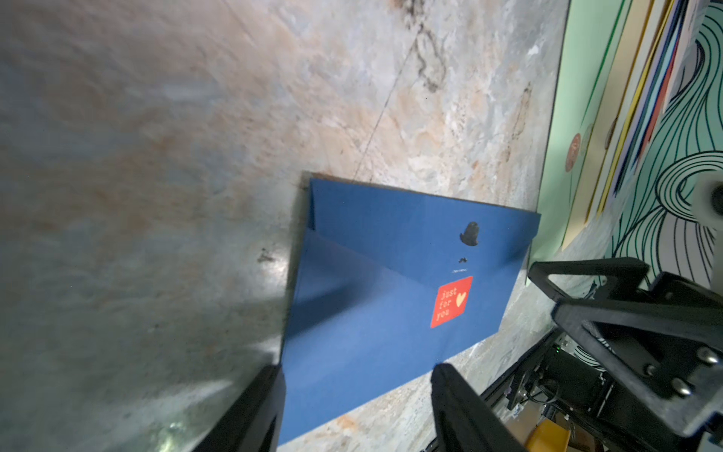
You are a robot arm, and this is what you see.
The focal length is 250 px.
Query: how much do we shift the wrist sideways to center the fingers on the navy envelope seen at [385, 248]
Result: right by 13 mm
Query: Sideways move to line up with the green envelope seen at [596, 17], please.
Result: right by 158 mm
Query: How far forward is the navy envelope seen at [385, 248], measured from the fingertips along where the gripper points?
Result: ~35 mm
Query: how far up or down should you move the gripper, in its own frame, to line up on the green envelope seen at [596, 17]?
Result: up by 130 mm
Query: depth of the green envelope seen at [596, 17]
Result: ~166 mm
